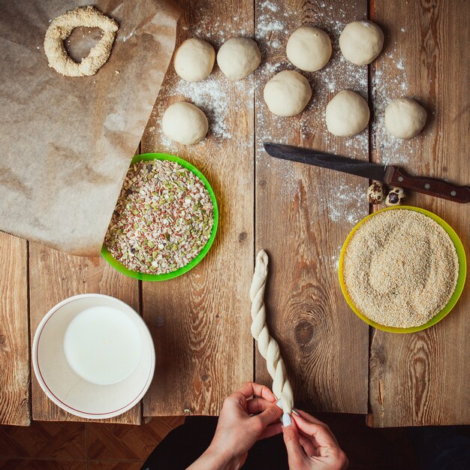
Please work out how wide the yellow bowl at (453, 296) is. Give it in cm. Around 18.5 centimetres
How wide is the turkish bagel, so I know how far to open the claw? Give it in cm. Around 10.9 centimetres
Planning a pinch grasp: is the white bowl with red rim at (93, 357) narrower than the 20 centimetres finger gap? Yes
Give me the width of the raw dough at (265, 337), please. Give it in cm. Around 2.4 centimetres
What's the real length of the raw dough at (265, 337), longest dimension? Give it in cm. Around 23.2 centimetres
I'm about to grab the dough ball at (308, 48). How wide is it? Give it in cm. Around 6.5 centimetres
